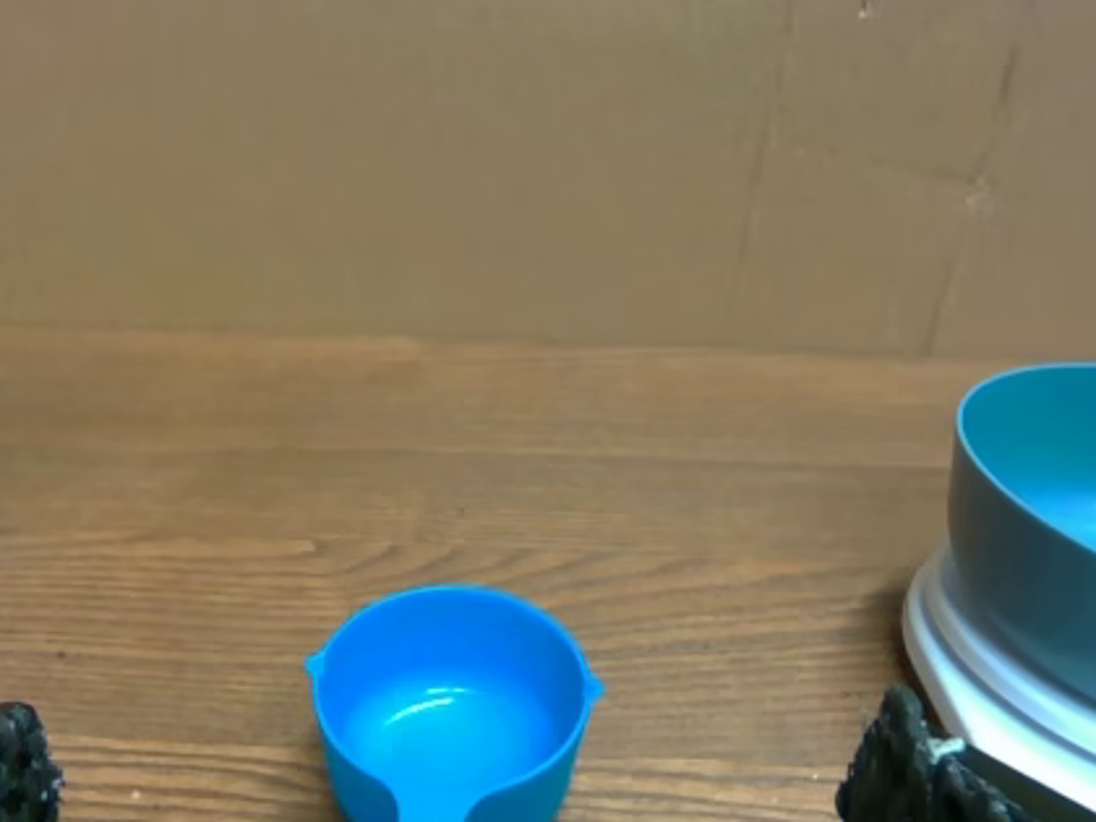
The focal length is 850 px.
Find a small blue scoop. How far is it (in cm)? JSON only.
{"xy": [455, 687], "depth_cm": 30.6}
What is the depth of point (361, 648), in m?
0.285
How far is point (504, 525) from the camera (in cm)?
41.5
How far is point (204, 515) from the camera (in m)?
0.419
